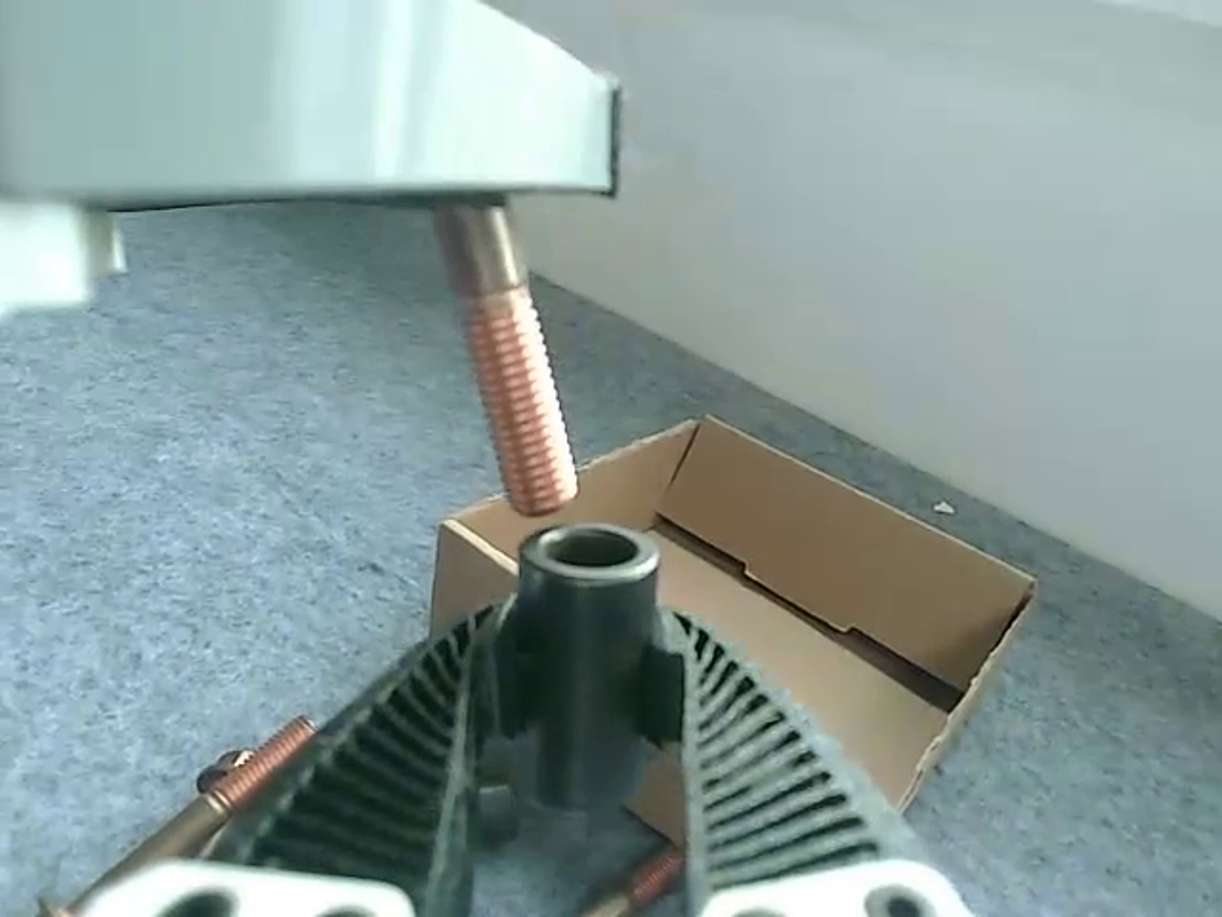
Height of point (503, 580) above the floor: 0.05 m
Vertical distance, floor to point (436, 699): 0.14 m
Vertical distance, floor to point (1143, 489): 0.04 m
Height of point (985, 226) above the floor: 0.14 m
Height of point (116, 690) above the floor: 0.00 m
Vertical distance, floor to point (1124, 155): 0.18 m
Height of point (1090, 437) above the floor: 0.06 m
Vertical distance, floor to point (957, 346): 0.07 m
